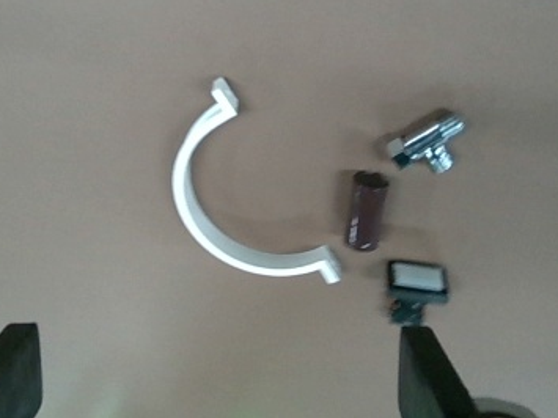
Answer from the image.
**Question:** How much approach distance remains between the fingertips and the white curved clamp, in cm?
**Answer:** 35.6 centimetres

**Question:** Is the white curved clamp rightward of where the gripper currently is?
**Answer:** yes

